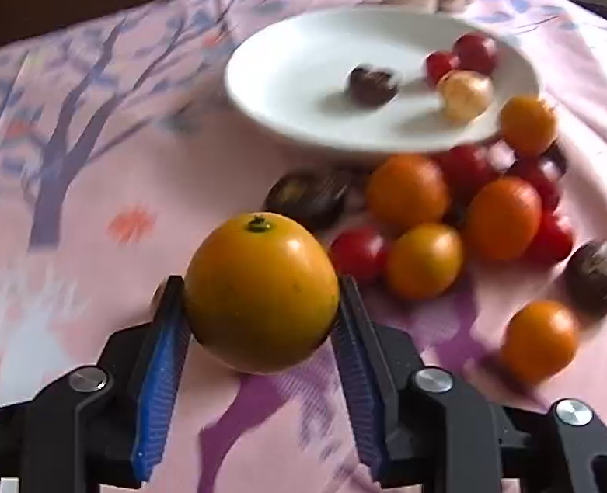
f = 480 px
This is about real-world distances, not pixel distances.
the spot at x=398, y=320 ↔ the spot at x=509, y=463 distance - 166 millimetres
deeper of the spot at x=358, y=87 and the spot at x=466, y=415 - the spot at x=358, y=87
depth reading for the spot at x=88, y=242 - 279 millimetres
the spot at x=158, y=212 or the spot at x=48, y=8 in front - the spot at x=158, y=212
